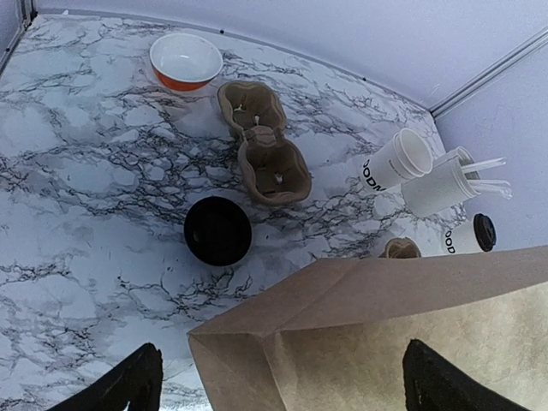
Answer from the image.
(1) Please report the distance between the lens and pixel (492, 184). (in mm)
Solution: 454
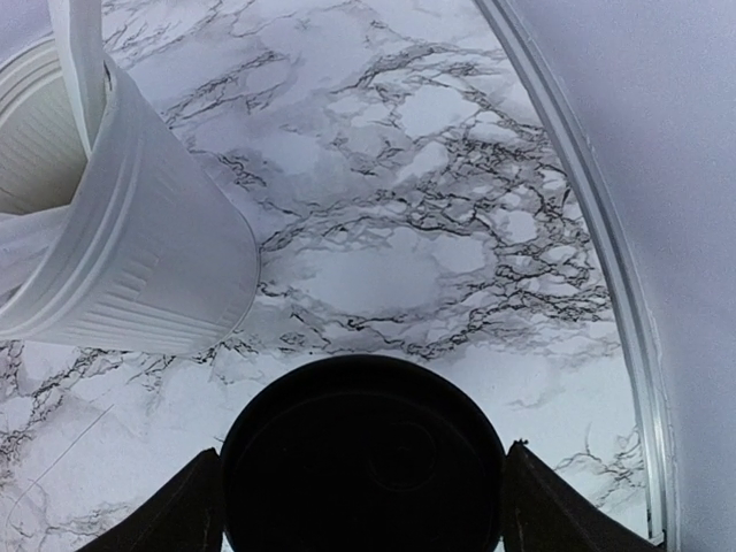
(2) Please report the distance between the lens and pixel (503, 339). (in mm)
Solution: 218
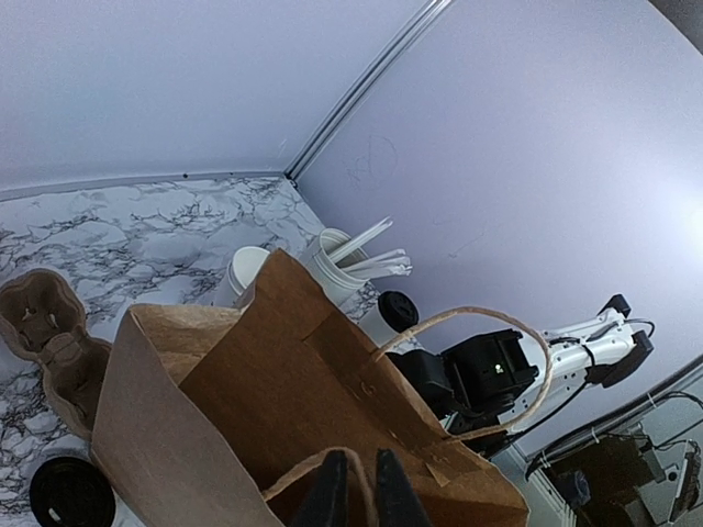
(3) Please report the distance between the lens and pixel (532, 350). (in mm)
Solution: 370
